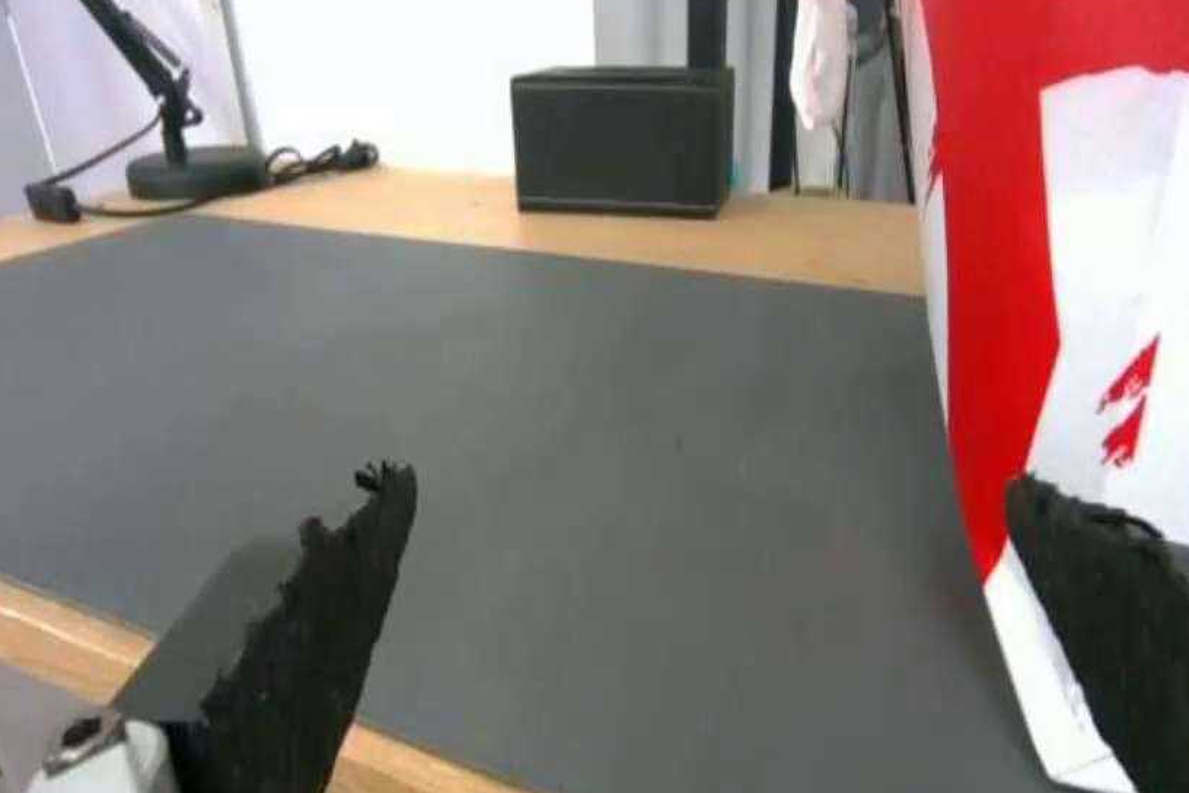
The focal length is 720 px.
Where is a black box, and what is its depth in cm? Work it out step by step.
Pixel: (608, 139)
Edge pixels: (515, 139), (732, 143)
Span in the image = √((732 − 515)² + (143 − 139)²) = 217 px
Real span ≈ 21.0 cm
Distance = focal length × real span / span in the image = 720 × 21.0 / 217 = 69.7 cm
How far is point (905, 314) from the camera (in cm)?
51.3
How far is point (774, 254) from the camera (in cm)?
62.3
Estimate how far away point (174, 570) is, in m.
0.30
